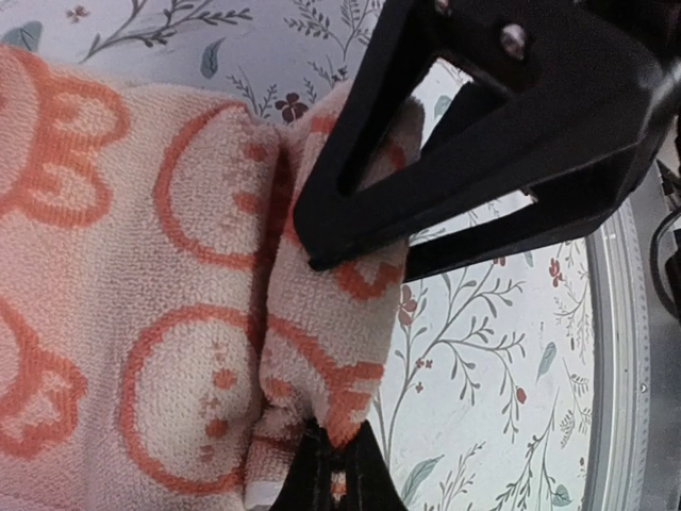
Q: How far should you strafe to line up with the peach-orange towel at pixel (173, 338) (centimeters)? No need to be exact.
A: 4 centimeters left
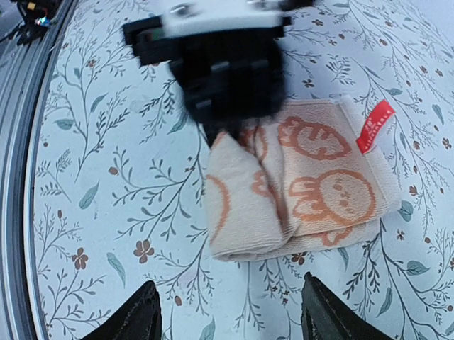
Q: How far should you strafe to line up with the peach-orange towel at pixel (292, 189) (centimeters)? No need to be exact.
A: 5 centimeters right
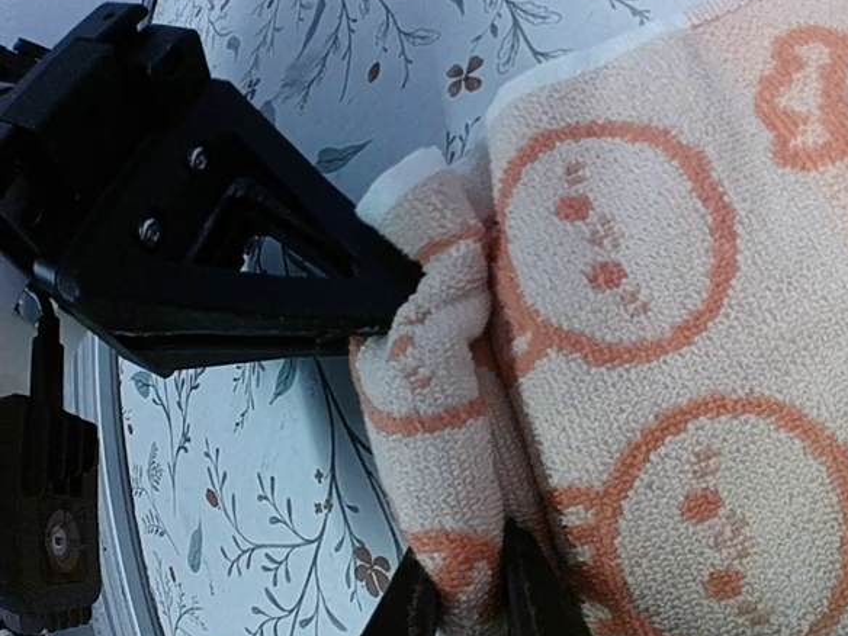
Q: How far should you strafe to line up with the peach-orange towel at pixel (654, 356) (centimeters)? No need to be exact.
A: 3 centimeters right
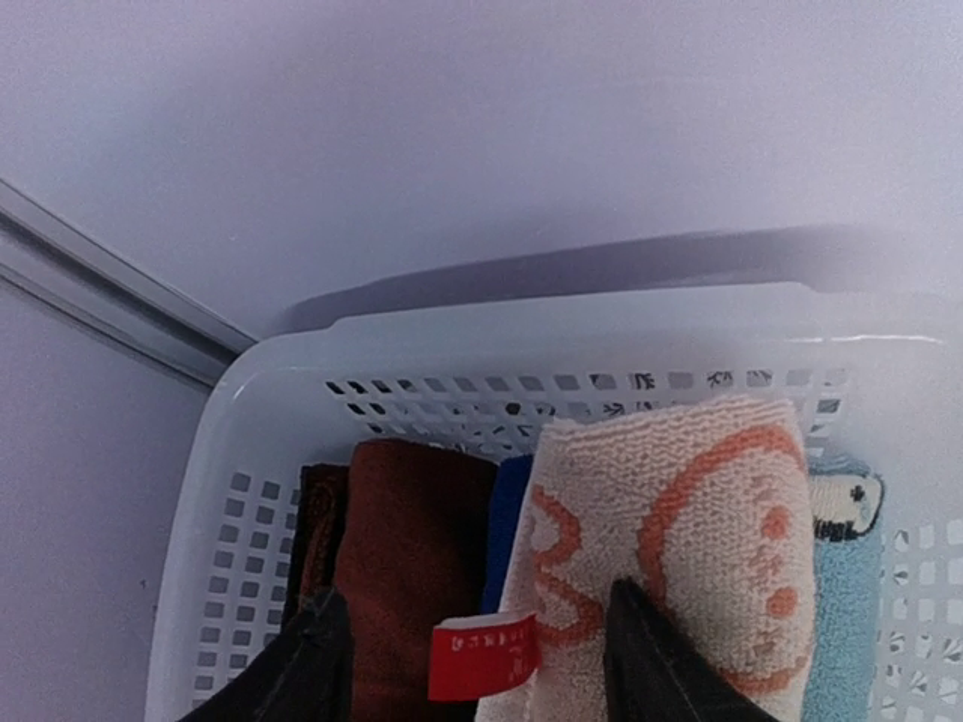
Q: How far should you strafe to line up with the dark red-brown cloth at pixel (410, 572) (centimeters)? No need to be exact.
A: 2 centimeters left
